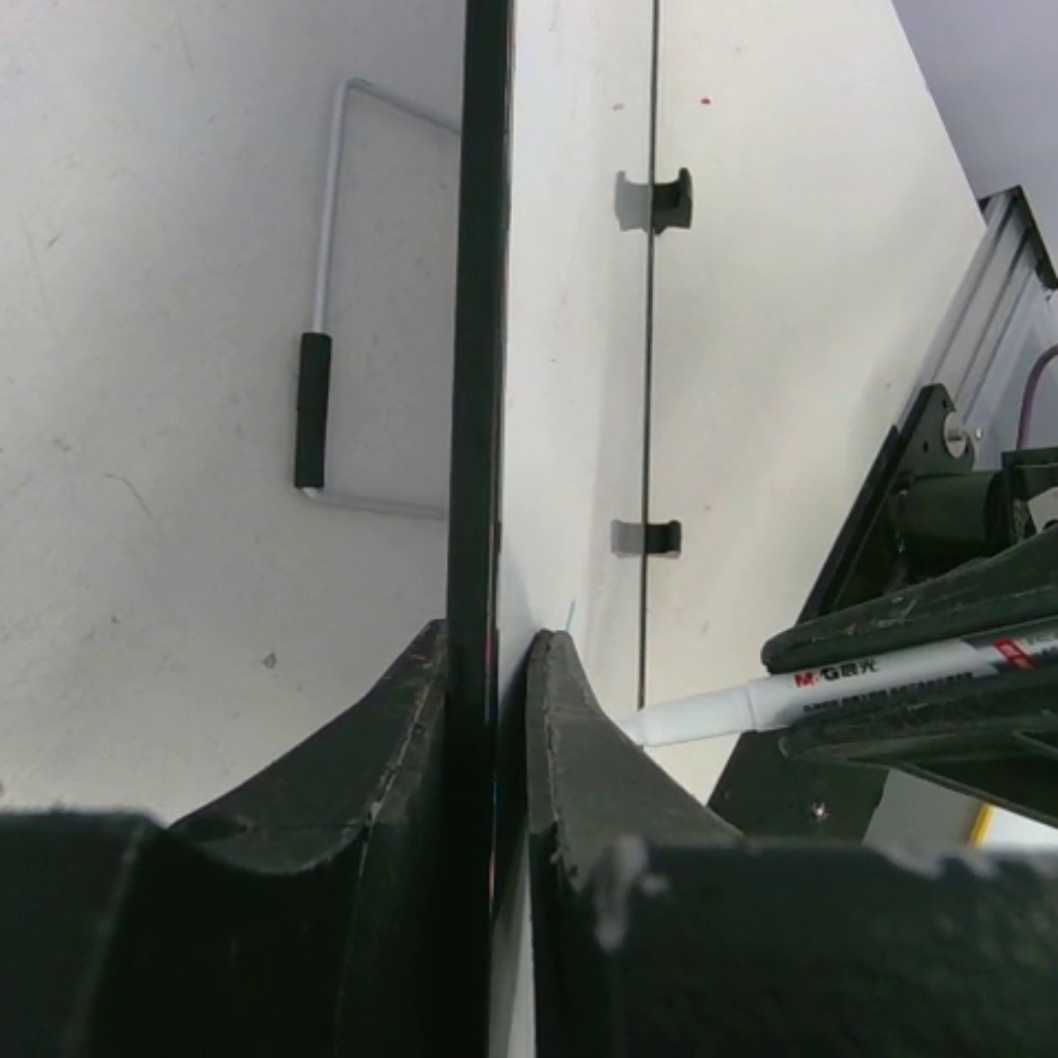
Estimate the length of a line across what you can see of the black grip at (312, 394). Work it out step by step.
True size ≈ 5.2 cm
Opposite edges: (308, 486), (316, 334)
Size in pixels = √((316 - 308)² + (486 - 334)²) = 152 px
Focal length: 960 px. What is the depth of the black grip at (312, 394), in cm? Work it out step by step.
Depth = focal length × true size / size in pixels = 960 × 5.2 / 152 = 32.8 cm
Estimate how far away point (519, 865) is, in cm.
12.2
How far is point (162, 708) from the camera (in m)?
0.290
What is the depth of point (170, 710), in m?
0.292
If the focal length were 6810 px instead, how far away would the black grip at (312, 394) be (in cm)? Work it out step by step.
Depth = focal length × true size / size in pixels = 6810 × 5.2 / 152 = 233.0 cm
